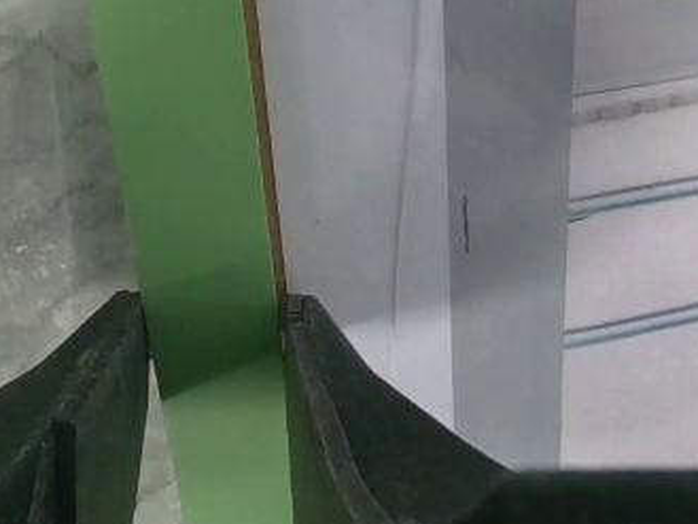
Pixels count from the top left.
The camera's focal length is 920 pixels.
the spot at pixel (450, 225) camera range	0.152m.
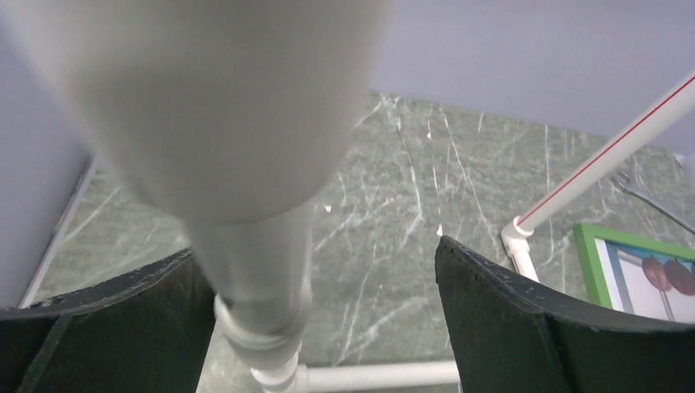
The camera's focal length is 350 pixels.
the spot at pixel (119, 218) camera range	0.452m.
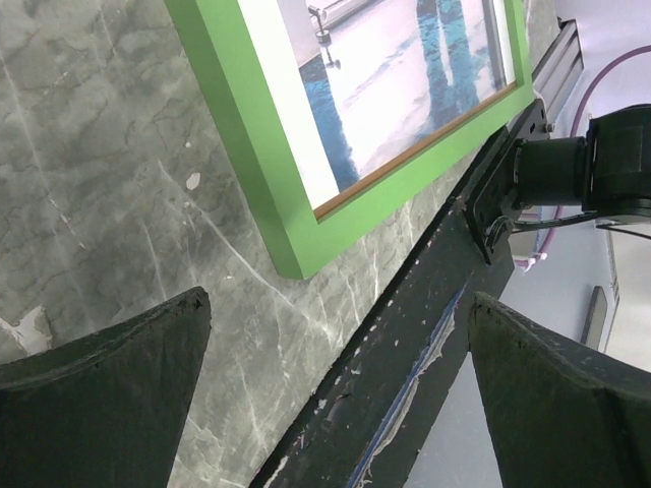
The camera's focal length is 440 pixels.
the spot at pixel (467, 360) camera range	0.372m.
